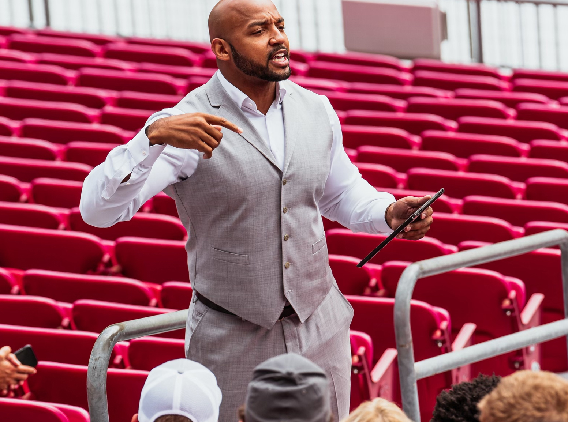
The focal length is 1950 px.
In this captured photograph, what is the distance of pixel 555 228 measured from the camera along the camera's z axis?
8.71 meters

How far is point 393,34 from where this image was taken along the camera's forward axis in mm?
17677

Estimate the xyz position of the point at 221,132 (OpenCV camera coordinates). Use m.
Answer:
(-0.14, -0.18, 4.49)

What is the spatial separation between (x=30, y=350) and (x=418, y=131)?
679cm

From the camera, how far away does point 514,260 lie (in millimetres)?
8328

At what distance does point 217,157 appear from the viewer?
182 inches

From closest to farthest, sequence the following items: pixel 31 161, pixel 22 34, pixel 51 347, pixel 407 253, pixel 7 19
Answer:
pixel 51 347, pixel 407 253, pixel 31 161, pixel 22 34, pixel 7 19

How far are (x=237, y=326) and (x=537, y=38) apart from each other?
13.6 m

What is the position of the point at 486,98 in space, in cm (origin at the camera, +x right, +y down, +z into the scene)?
(147, -82, 1419)

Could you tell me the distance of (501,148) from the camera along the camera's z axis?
461 inches

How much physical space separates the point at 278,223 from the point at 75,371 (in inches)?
74.8

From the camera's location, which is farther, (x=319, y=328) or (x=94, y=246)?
(x=94, y=246)

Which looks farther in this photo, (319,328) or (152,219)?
(152,219)

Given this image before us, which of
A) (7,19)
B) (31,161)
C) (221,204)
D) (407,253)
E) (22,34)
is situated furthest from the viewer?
(7,19)

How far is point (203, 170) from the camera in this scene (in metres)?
4.62

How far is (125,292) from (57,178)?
301 centimetres

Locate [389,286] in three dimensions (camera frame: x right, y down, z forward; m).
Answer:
(0.44, 0.31, 8.04)

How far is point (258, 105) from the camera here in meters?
4.86

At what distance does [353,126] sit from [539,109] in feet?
4.82

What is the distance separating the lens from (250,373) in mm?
4809

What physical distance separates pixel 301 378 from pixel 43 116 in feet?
30.1

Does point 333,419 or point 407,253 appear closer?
point 333,419

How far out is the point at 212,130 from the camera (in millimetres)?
4272
